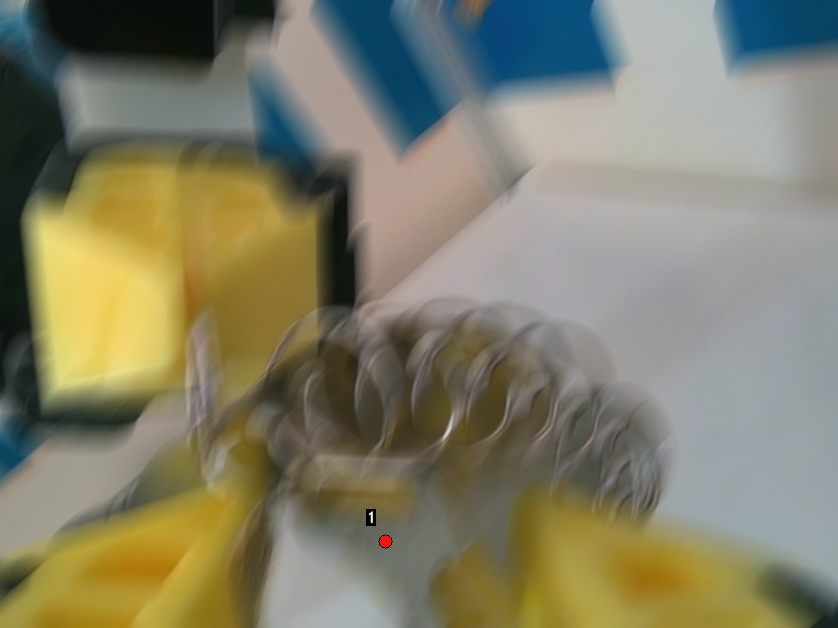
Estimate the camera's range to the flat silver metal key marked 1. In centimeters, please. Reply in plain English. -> Approximately 8.8 cm.
